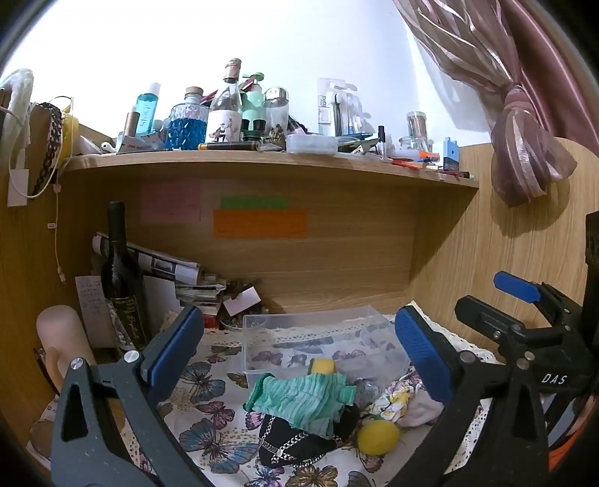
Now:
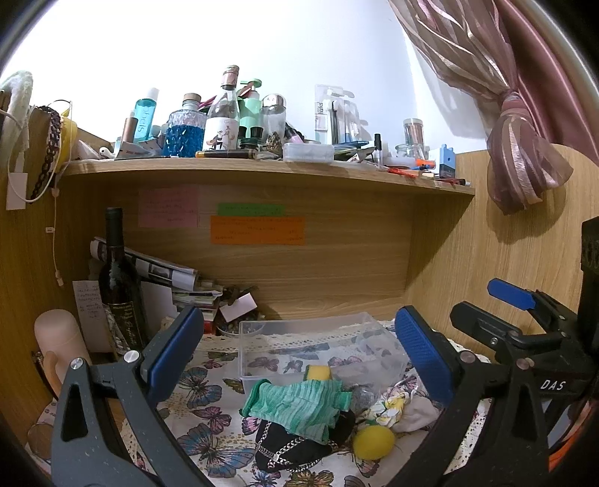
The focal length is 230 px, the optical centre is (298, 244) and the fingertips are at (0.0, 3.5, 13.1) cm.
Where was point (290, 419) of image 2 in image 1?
[294, 414]
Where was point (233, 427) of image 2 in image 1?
[236, 422]
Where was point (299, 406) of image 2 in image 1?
[303, 400]
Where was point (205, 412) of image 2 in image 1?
[208, 407]
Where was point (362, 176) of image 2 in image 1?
[365, 167]
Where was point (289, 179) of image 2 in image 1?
[291, 172]
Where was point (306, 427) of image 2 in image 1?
[310, 422]
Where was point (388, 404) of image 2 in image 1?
[392, 399]
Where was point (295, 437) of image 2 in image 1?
[299, 432]
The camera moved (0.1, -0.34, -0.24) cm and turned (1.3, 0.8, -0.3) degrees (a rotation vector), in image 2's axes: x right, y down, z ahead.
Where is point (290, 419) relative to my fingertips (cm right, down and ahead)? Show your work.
Match in image 1: (294, 414)
Lens distortion: too large to triangulate
Depth ≈ 18.1 cm
Right of the camera ≈ -0.8 cm
Down from the camera ≈ 17.6 cm
Offset = (right, down, depth) - fingertips = (-0.8, 17.6, 18.1) - (0.0, 3.5, 13.1) = (-0.8, 14.1, 5.0) cm
Between the fingers? no
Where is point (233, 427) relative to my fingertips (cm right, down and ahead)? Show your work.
Match in image 1: (236, 422)
Lens distortion: too large to triangulate
Depth ≈ 22.6 cm
Right of the camera ≈ -8.8 cm
Down from the camera ≈ 24.5 cm
Offset = (right, down, depth) - fingertips = (-8.8, 24.5, 22.6) - (0.0, 3.5, 13.1) = (-8.8, 21.0, 9.5) cm
Between the fingers? no
